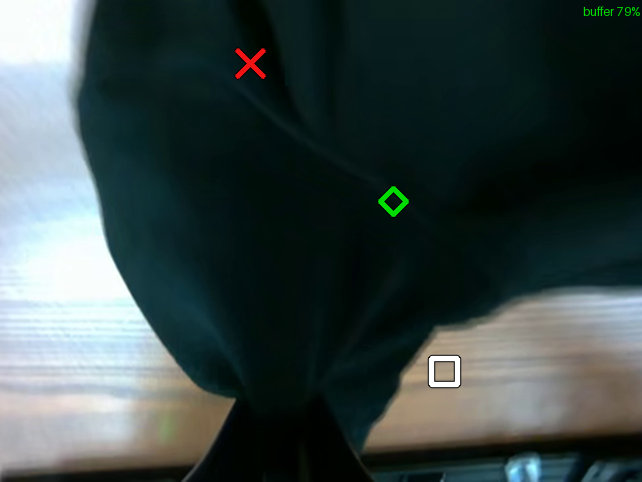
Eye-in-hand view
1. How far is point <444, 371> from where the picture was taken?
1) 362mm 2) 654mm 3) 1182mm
1)
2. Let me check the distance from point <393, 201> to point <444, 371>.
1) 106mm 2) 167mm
2)
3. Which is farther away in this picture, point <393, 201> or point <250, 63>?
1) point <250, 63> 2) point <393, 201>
2)
